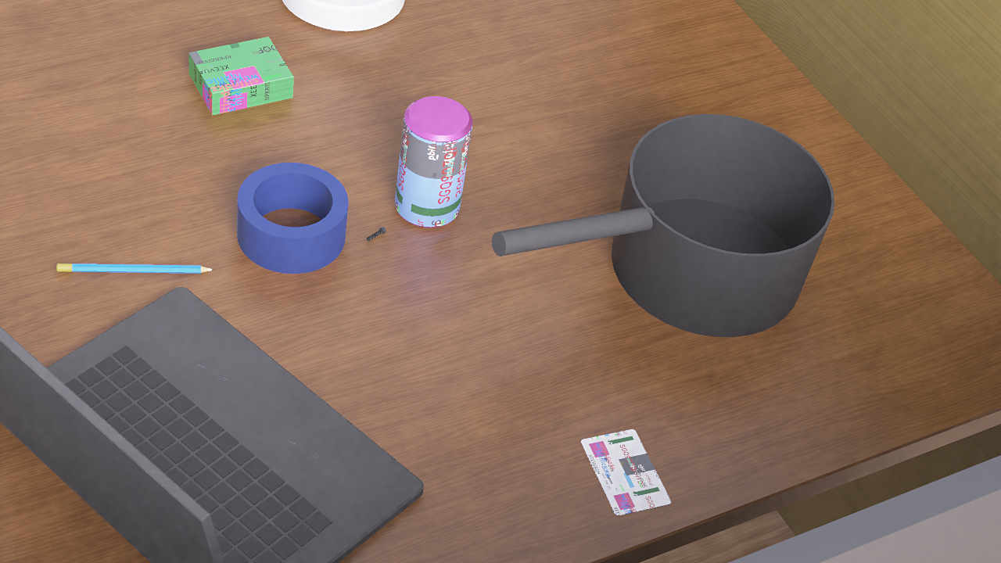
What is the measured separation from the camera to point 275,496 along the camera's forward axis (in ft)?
4.493

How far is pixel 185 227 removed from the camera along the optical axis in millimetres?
1592

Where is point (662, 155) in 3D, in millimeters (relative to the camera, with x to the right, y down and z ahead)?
(164, -127, 1647)

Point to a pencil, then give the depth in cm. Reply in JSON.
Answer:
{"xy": [130, 268], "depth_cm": 153.6}

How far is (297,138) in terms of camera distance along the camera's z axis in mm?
1702

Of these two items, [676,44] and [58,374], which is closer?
[58,374]

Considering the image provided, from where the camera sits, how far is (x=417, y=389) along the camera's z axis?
4.879 feet

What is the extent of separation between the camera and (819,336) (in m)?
1.599

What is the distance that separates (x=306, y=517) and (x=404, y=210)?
0.382 m

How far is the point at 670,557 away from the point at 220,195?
0.899 m

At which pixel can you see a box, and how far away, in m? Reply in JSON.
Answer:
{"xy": [240, 75], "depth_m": 1.714}

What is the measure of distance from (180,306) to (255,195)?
14.2 centimetres

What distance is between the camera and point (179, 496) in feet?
3.701

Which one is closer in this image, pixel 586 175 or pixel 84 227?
pixel 84 227

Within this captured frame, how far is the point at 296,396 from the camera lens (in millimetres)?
1448

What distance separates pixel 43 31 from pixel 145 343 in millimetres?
479

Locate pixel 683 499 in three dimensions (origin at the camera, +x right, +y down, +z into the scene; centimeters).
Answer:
(16.1, 19.2, 143.8)

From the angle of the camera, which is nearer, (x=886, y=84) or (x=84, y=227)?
(x=84, y=227)

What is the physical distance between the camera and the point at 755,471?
147.0 centimetres
